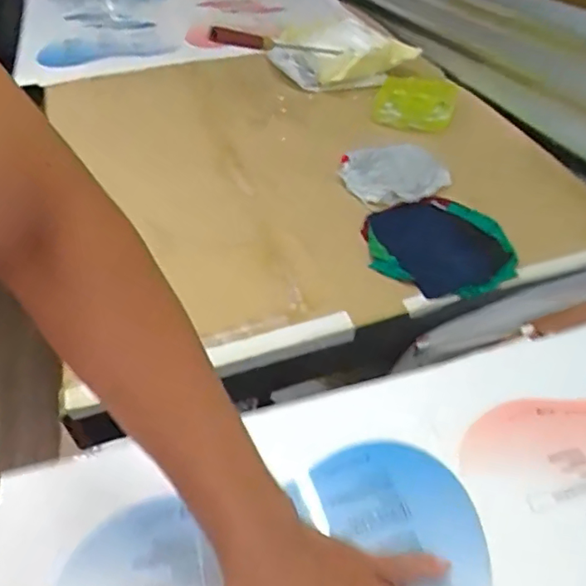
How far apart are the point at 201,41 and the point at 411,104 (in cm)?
46.6

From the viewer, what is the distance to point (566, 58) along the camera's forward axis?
82.0 centimetres

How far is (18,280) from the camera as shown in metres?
0.29

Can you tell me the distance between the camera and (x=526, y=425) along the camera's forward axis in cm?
46.6

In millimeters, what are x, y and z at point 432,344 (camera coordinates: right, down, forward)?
(160, 59, 629)

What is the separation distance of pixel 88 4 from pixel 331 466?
3.935ft

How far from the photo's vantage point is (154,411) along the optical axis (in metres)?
0.30

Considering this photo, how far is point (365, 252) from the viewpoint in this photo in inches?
26.99

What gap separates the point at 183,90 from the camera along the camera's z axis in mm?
1073

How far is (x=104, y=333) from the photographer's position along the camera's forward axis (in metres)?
0.29

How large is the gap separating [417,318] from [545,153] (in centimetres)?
35.7

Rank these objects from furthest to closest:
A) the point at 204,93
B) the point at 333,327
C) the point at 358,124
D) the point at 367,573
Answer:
the point at 204,93
the point at 358,124
the point at 333,327
the point at 367,573

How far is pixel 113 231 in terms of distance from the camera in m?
0.29

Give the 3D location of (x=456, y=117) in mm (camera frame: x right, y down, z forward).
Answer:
(255, -273, 846)

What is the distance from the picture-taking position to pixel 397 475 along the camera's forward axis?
1.406 ft

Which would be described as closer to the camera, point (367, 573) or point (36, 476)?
point (367, 573)

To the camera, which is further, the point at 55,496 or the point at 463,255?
the point at 463,255

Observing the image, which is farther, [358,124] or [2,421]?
[2,421]

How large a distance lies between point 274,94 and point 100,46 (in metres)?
0.48

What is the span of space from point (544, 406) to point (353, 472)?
186mm

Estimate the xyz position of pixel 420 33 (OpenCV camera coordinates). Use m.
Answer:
(0.244, -0.497, 1.044)

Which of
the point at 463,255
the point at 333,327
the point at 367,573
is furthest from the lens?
the point at 463,255

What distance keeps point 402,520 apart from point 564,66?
74.2 cm
